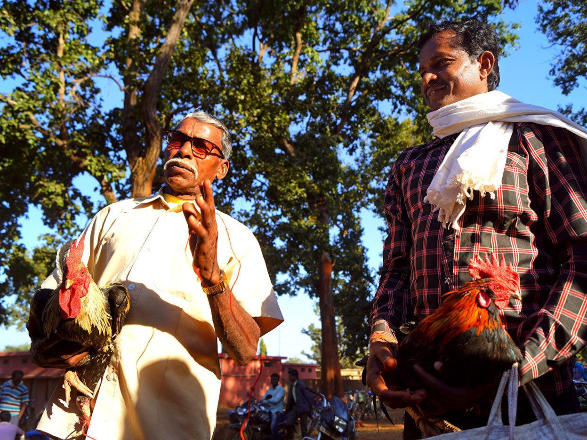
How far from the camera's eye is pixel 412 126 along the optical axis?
73.1 feet

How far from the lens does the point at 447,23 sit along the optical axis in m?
2.26

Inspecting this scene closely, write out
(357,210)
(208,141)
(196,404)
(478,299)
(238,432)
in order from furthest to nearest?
1. (357,210)
2. (238,432)
3. (208,141)
4. (196,404)
5. (478,299)

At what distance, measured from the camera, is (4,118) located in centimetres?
1072

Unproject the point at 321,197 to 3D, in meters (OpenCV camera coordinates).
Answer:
(0.88, -0.69, 14.94)

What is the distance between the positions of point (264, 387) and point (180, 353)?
23.4 metres

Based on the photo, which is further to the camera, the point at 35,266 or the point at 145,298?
the point at 35,266

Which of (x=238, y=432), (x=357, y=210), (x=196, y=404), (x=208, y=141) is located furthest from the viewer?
(x=357, y=210)

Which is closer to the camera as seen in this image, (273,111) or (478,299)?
(478,299)

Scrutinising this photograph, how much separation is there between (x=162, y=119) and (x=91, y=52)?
2283 mm

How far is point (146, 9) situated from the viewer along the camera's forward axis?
14207 millimetres

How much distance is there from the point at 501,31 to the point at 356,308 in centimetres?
1297

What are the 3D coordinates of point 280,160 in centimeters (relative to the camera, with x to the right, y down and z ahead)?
(-36, -161, 1309)

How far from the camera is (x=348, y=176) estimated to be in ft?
59.9

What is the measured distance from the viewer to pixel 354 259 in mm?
20249

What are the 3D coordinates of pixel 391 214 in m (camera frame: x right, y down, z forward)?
(0.47, -0.03, 2.33)

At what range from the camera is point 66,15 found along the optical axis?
11667mm

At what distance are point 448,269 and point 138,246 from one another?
150 cm

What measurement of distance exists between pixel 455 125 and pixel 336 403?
30.2 ft

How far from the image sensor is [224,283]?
206 centimetres

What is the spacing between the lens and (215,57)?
16646mm

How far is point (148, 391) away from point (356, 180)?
57.4 feet

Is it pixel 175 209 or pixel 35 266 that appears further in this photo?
pixel 35 266
